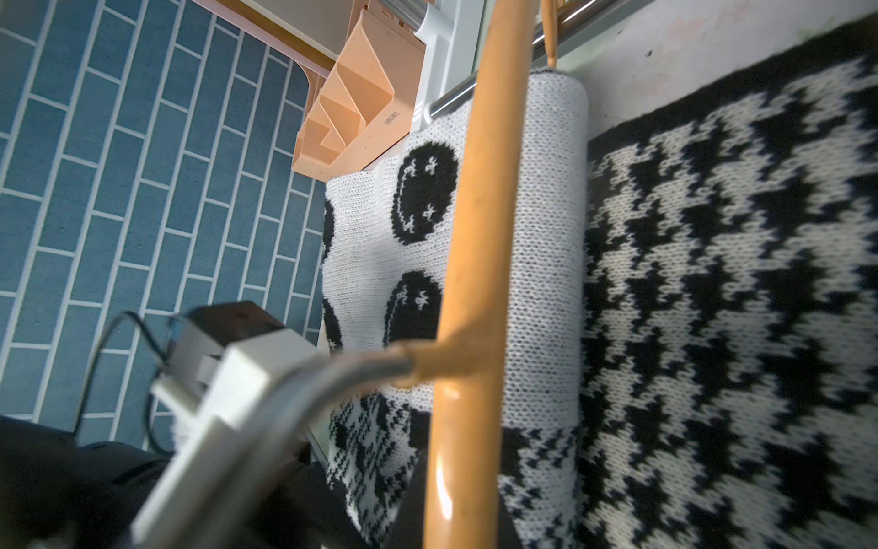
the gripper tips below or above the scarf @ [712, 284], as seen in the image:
Below.
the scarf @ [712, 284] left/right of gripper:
Right.
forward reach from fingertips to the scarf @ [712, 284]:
2 inches.
